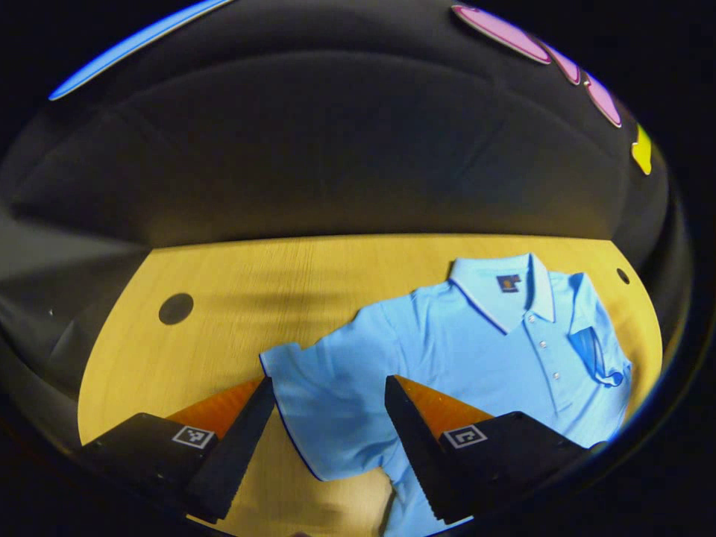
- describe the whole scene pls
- A wide-angle wrist view shows a light blue polo shirt spread somewhat unevenly on a light wooden tabletop, with its collar toward the upper right. Two black gripper fingers with orange inner parts and square markers come in from the bottom. Behind the table is a dark, black surface, and there are round dark spots on the tabletop at left and right.
- What distance separates point (x=203, y=169) from the camera (cm)?
- Approx. 18.4 cm
- Check whether point (x=518, y=369) lies at a greater depth than point (x=474, y=268). Answer yes or no.
- No
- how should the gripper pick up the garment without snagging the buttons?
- pinch a sleeve hem gently
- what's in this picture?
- A light blue polo shirt lies on a wooden table, with a gripper's two black and orange fingers reaching over it.
- I want to know how far point (x=350, y=384) is from the wooden table seen at (x=242, y=283). Answer in cm.
- Approx. 19.2 cm
- Which lies at the greater depth: the light blue polo shirt seen at (x=473, y=342) or the wooden table seen at (x=242, y=283)?
- The wooden table
